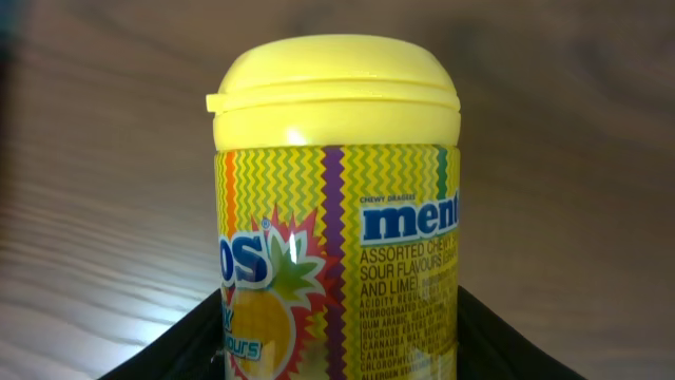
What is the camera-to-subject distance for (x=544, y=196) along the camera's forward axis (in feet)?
0.64

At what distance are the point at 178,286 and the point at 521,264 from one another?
0.668ft

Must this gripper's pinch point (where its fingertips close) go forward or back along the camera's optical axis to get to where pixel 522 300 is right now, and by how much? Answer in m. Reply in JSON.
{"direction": "forward", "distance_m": 0.100}

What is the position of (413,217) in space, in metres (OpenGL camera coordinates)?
(0.015, -0.006, -0.066)

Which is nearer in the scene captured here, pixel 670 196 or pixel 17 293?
pixel 670 196

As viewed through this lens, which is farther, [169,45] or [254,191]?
[169,45]

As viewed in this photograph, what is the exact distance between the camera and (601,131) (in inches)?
7.63

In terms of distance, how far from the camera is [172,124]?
8.26 inches

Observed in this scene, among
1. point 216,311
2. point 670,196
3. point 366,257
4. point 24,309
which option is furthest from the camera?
point 24,309

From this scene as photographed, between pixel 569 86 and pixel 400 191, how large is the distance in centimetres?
18.9

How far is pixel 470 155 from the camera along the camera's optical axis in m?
0.20

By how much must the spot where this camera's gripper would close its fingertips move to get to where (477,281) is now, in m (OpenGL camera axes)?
(0.083, -0.019, -0.102)

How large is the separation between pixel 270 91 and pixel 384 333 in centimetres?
5.1

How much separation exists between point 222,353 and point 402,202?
6.3cm

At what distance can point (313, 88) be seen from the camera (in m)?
0.06

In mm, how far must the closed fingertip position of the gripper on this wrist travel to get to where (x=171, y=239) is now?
151

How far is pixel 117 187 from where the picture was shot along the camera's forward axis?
21.1 cm

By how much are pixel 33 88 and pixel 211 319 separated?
22.9 cm

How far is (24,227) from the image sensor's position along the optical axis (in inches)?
8.46

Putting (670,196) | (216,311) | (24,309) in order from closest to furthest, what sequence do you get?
(216,311) < (670,196) < (24,309)

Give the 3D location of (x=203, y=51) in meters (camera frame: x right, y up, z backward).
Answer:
(-0.081, 0.084, -0.209)

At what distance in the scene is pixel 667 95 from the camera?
0.630 feet

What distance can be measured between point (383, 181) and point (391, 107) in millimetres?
14

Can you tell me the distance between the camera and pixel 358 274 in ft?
0.21

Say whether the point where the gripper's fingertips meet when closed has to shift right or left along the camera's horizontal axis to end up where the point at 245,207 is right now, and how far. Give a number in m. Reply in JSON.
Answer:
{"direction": "left", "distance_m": 0.017}

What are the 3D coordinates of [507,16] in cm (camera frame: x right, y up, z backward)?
(10.1, 10.0, -19.8)

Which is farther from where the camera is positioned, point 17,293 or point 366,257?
point 17,293
